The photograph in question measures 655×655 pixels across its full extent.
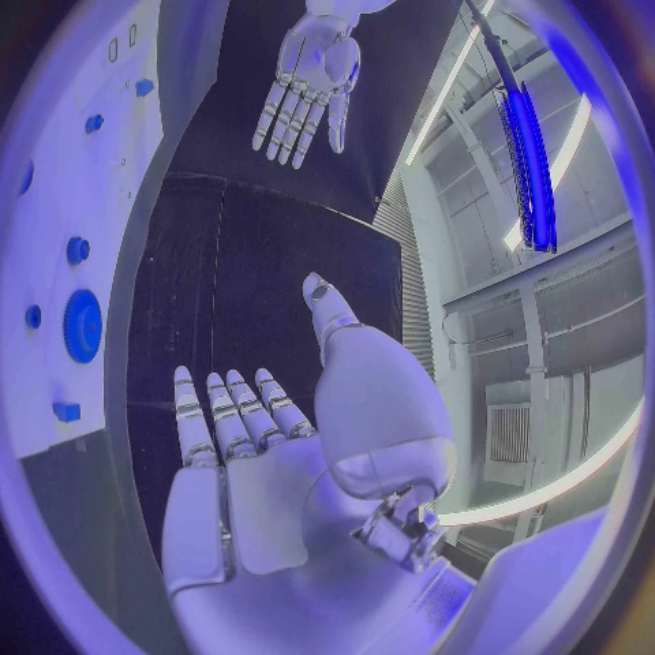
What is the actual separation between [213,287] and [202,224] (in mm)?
236

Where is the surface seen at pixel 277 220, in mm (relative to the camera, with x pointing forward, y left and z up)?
(810, 207, 409)

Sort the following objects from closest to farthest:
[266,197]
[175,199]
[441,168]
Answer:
[175,199] → [266,197] → [441,168]

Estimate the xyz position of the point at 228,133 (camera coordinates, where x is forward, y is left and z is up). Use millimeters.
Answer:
(575, 406, 683)

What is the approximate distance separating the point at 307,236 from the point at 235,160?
46.2 centimetres

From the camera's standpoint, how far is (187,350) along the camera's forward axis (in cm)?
63.7

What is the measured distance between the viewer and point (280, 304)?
2.681 ft

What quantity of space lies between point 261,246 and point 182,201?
40.8cm

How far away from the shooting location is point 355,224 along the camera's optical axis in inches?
40.12

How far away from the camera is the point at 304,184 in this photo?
811mm

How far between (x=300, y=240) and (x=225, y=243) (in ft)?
1.16

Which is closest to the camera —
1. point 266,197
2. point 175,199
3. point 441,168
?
point 175,199

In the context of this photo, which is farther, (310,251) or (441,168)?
(441,168)

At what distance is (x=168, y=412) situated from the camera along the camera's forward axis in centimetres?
56.1

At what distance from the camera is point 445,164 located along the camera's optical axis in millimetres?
1872

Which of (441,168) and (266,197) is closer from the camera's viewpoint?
(266,197)

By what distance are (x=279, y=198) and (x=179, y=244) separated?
0.49m

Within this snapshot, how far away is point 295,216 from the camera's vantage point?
2.792 ft

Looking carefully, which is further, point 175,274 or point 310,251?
point 310,251

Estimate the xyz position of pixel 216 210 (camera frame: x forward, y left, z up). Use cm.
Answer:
(68.7, 47.0, 41.9)

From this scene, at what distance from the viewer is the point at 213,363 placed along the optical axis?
2.222 ft

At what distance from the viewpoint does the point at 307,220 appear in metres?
0.88

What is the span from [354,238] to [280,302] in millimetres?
531
